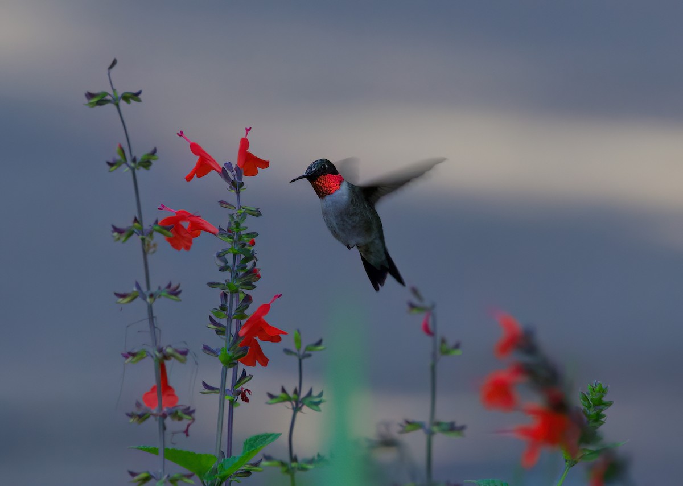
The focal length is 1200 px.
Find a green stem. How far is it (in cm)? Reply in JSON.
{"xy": [147, 286], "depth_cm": 46.6}
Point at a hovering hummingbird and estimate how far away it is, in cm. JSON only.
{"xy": [361, 212], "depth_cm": 60.6}
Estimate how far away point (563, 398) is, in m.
0.362
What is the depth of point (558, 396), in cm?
36.2
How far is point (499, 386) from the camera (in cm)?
37.7
